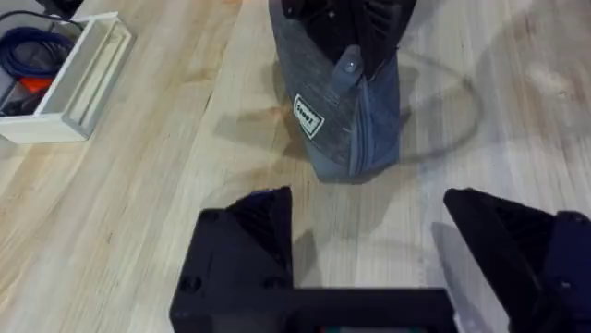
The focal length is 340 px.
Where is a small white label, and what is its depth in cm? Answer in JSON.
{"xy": [310, 119], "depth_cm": 26.0}
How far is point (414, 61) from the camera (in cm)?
34.9
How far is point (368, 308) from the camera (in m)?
0.094
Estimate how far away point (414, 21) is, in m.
0.378
